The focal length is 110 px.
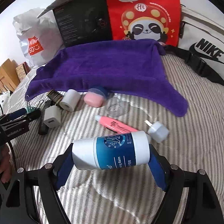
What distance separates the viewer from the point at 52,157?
0.458 feet

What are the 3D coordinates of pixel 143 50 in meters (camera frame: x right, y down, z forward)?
(0.093, -0.183, 0.265)

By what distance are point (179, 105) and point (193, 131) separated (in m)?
0.050

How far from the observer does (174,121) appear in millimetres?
146

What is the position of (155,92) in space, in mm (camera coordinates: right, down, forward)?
(70, -32, 158)

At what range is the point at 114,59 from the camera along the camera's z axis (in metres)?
0.266

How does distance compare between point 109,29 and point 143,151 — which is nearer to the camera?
point 143,151

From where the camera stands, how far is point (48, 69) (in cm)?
27.4

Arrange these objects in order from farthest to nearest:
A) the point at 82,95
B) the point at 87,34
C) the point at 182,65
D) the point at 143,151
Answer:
the point at 87,34 → the point at 182,65 → the point at 82,95 → the point at 143,151

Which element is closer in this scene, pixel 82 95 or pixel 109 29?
pixel 82 95

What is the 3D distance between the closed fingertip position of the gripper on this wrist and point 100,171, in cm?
3.8

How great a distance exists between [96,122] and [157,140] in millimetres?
96

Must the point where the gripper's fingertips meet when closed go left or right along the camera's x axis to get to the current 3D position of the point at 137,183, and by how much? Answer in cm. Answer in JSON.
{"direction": "right", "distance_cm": 3.0}

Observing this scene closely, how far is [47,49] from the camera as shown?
31.8cm

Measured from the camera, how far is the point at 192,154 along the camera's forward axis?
11.1cm

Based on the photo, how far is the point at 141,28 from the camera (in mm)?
249

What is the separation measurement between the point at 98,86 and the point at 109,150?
0.125m

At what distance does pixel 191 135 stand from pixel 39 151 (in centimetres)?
25.8

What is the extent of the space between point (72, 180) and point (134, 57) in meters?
0.301

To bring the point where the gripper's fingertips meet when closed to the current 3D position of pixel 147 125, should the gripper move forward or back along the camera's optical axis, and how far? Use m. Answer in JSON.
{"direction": "forward", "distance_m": 0.024}

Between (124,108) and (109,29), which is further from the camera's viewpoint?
(109,29)

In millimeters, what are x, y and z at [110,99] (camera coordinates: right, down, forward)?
(-3, -22, 189)

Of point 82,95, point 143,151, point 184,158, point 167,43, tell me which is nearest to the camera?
point 143,151

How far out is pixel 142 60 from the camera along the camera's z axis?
0.806 feet

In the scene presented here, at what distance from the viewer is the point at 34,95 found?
0.797 ft

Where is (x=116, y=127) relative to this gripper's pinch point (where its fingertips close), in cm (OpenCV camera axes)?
(0.6, -2.1, 1.7)

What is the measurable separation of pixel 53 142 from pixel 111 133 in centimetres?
10.0
